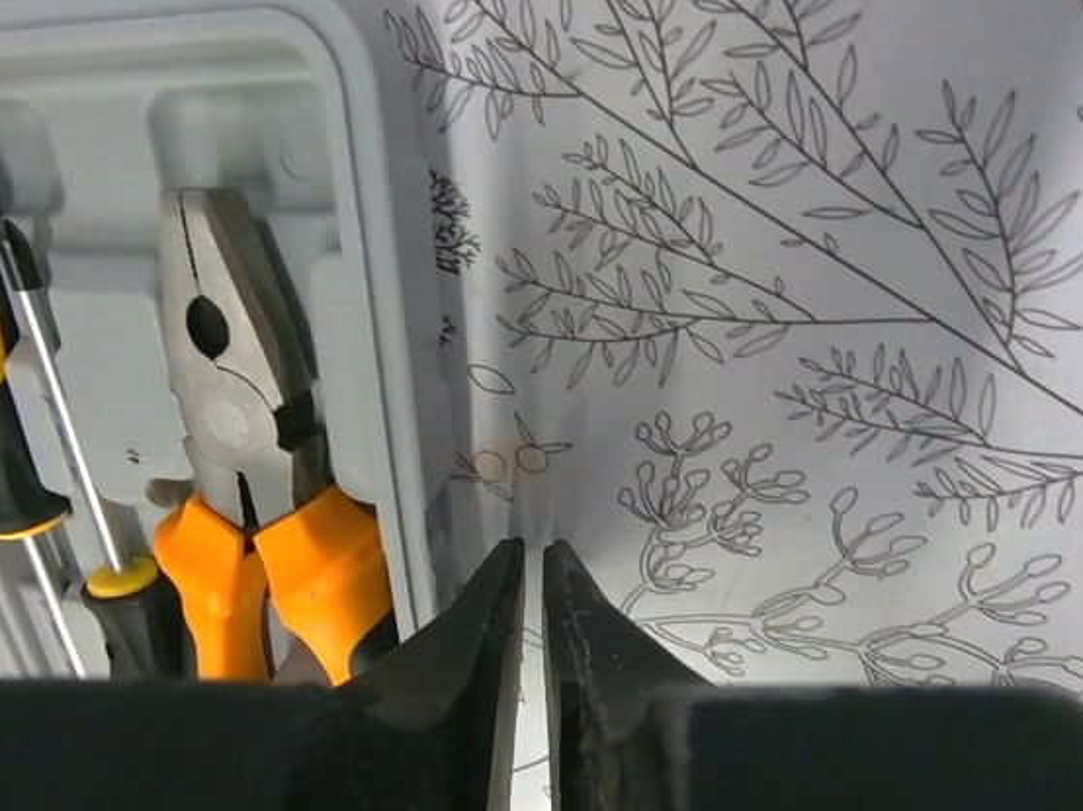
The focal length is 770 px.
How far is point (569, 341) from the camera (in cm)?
13.1
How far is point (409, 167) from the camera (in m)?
0.117
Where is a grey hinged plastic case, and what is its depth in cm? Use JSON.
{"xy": [106, 98], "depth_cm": 12.8}
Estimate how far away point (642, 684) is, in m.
0.078
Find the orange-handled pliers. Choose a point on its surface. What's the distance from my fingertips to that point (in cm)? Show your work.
Where the fingertips would meet: at (533, 556), depth: about 14.9 cm
Orange-handled pliers: at (266, 524), depth: about 13.8 cm
Forward = object depth - fingertip depth = 13.8 - 14.9 = -1.1 cm
Right of the fingertips: about -4.8 cm
Down from the fingertips: about -0.7 cm
Straight-line distance = sqrt(forward^2 + right^2 + down^2) = sqrt((-1.1)^2 + (-4.8)^2 + (-0.7)^2) = 5.0 cm
